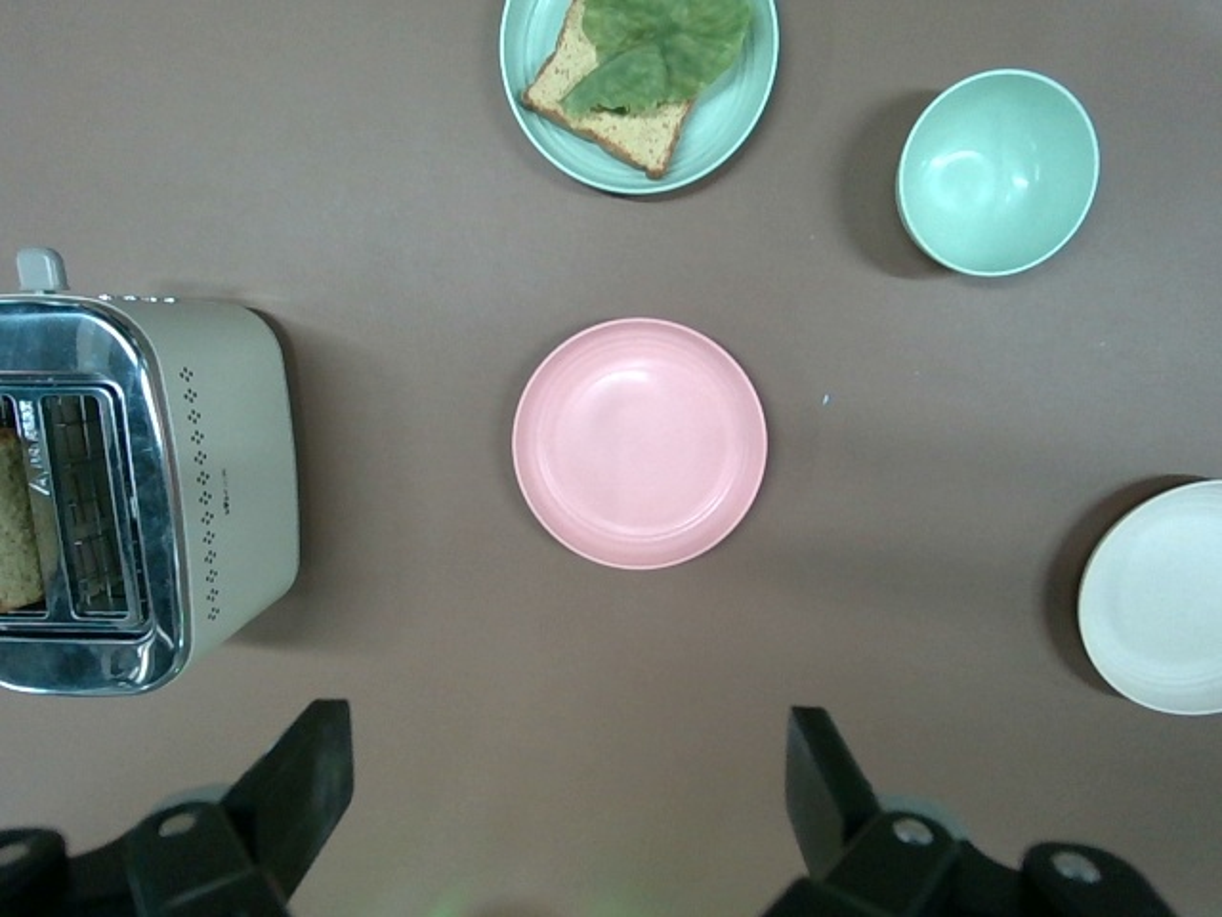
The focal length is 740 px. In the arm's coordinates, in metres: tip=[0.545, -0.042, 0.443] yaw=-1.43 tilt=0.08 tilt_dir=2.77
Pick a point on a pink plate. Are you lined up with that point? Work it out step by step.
Pink plate: pixel (640, 446)
Going straight down, the gripper lands at: (625, 459)
Gap right in the image ≈ 0.013 m
Gap up in the image ≈ 0.010 m
Image right, in the arm's axes = (cos(yaw), sin(yaw)) = (cos(-1.43), sin(-1.43)) = (0.140, -0.990)
Image up, in the arm's axes = (-sin(yaw), cos(yaw)) = (0.990, 0.140)
Move = gap right × image right + gap up × image up = 0.013 × (0.140, -0.990) + 0.010 × (0.990, 0.140) = (0.012, -0.011) m
Goal = tip + move = (0.545, -0.042) + (0.012, -0.011) = (0.557, -0.053) m
Distance to move = √(0.012² + (-0.011)²) = 0.016 m
Lined up (within 0.02 m)? 0.016 < 0.02, so yes
